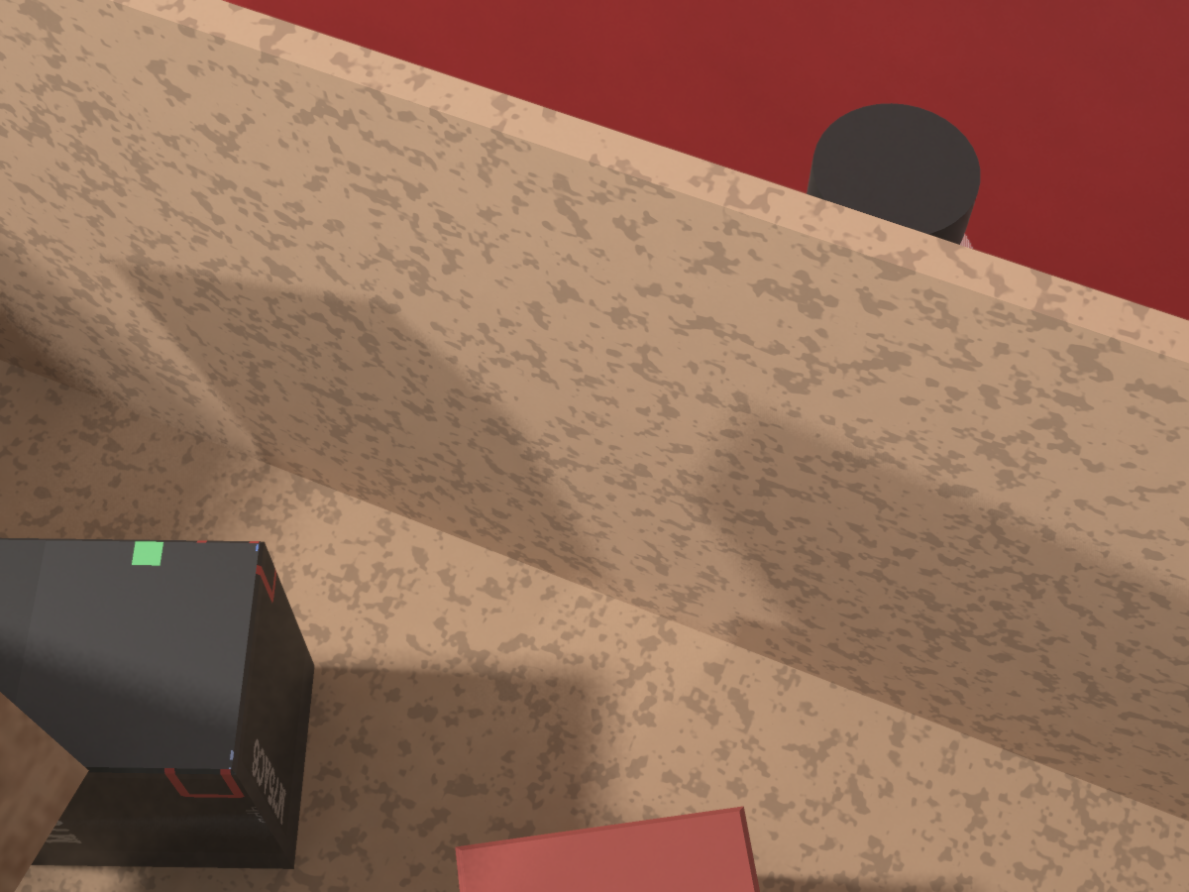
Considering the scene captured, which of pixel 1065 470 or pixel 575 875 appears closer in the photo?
pixel 1065 470

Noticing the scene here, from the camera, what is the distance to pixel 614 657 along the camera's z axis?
1.324 ft

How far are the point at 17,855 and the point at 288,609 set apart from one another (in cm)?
9.0

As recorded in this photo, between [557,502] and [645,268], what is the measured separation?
0.10 meters

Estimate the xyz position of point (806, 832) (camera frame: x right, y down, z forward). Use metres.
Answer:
(0.048, 0.088, 0.383)

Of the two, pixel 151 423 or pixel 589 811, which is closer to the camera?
pixel 589 811

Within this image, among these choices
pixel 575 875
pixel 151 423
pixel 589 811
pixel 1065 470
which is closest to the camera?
pixel 1065 470

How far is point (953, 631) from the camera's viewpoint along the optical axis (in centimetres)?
35.2

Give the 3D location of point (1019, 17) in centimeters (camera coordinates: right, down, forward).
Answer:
(15.4, -15.5, 60.9)

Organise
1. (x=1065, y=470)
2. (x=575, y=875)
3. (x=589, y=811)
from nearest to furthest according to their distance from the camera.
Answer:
(x=1065, y=470) → (x=575, y=875) → (x=589, y=811)

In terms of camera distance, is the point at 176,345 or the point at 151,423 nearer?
the point at 176,345

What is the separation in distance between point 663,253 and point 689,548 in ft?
0.35

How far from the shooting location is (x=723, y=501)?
0.34 metres

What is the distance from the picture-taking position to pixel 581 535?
0.39 m

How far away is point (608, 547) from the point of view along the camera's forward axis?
0.39 metres

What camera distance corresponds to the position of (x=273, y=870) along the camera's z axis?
0.38m

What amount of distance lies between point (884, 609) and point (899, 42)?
13.78 inches

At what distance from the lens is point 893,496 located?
31.5 cm

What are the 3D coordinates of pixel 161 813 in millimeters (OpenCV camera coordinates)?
(-88, 74, 341)

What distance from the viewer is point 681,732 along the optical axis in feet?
1.29

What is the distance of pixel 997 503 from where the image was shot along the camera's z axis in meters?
0.30

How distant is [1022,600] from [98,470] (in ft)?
0.77

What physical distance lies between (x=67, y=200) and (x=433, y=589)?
127 millimetres
